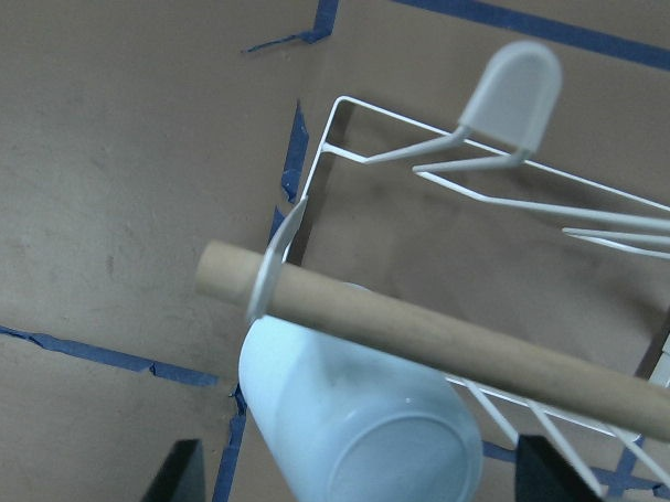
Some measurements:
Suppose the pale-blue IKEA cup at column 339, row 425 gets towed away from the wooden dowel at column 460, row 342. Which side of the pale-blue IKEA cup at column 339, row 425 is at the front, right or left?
left
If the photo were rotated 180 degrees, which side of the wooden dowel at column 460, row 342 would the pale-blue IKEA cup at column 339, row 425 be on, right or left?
right
